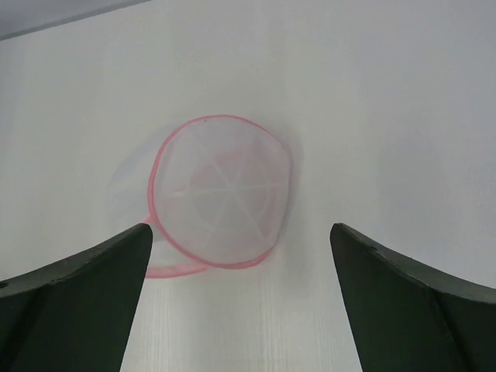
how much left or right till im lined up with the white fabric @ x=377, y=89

161 mm right to line up with the white fabric @ x=377, y=89.

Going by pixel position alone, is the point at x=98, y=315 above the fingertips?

No.

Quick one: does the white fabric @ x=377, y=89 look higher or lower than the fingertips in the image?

In the image, the white fabric @ x=377, y=89 appears higher than the fingertips.

